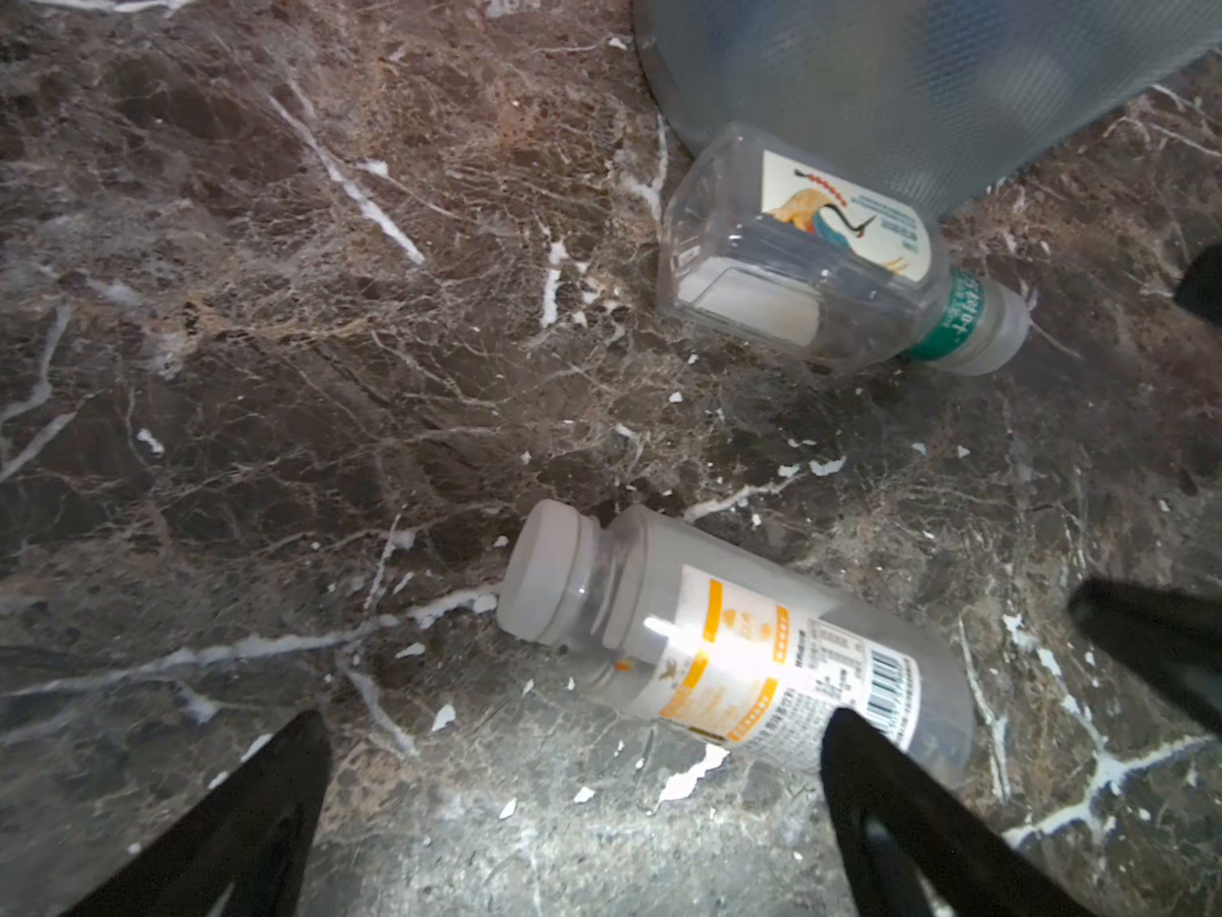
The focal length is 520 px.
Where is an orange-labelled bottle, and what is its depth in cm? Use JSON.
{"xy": [732, 643], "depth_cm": 14.2}
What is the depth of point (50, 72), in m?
0.182
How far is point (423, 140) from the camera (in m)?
0.218
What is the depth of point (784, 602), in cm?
15.3
